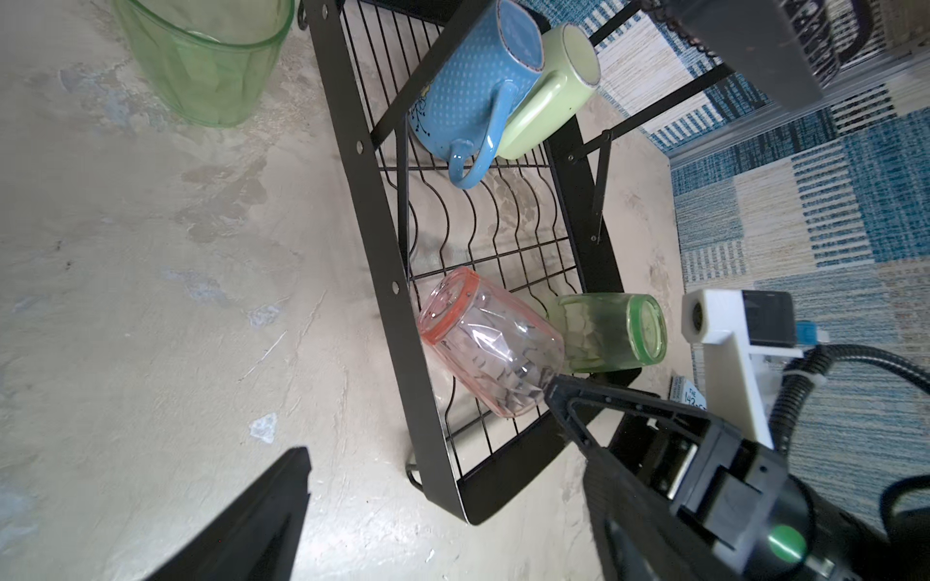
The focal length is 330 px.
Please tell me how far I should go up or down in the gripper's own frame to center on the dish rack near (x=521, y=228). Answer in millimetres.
Down by 29 mm.
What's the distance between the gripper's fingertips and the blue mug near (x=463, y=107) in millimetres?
243 mm.
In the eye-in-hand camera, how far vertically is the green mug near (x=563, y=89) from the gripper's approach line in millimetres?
Up by 100 mm.
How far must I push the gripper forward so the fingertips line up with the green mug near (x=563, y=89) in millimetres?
256 mm.
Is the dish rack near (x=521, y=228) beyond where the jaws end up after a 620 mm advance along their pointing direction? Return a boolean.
False
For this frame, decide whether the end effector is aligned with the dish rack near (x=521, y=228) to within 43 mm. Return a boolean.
False
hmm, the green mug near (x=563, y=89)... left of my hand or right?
Right.
